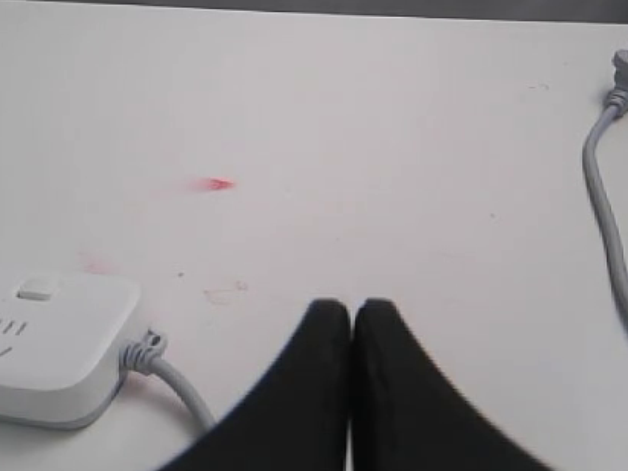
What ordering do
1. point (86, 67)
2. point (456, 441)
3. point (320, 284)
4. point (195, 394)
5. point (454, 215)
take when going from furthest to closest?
1. point (86, 67)
2. point (454, 215)
3. point (320, 284)
4. point (195, 394)
5. point (456, 441)

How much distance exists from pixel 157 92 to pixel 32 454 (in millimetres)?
325

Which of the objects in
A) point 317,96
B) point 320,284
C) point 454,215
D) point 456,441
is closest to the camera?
point 456,441

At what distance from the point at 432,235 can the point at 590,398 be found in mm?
127

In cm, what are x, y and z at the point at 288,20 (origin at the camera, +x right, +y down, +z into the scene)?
(-2.3, -19.7, 67.7)

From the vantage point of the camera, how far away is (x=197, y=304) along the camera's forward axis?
0.39 metres

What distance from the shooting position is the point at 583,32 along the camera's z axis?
615 mm

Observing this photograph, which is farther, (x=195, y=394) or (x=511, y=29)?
(x=511, y=29)

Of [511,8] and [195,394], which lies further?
[511,8]

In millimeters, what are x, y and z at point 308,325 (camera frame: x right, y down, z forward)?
(-1, 12, 105)

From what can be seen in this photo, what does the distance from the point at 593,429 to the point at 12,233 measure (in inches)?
12.94

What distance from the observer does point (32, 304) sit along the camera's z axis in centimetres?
35.2

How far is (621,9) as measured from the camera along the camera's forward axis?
3.801ft

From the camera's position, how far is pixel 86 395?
32.0cm

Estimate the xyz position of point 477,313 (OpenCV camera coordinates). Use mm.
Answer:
(80, 38, 369)

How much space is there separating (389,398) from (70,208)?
409 millimetres

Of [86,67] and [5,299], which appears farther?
[86,67]

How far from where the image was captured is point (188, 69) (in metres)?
0.61

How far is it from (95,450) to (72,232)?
15.8cm

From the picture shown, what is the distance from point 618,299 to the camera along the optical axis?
14.52 inches

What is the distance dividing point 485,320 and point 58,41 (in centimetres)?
48.3

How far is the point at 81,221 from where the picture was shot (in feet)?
1.48

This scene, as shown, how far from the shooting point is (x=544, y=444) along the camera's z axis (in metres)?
0.31
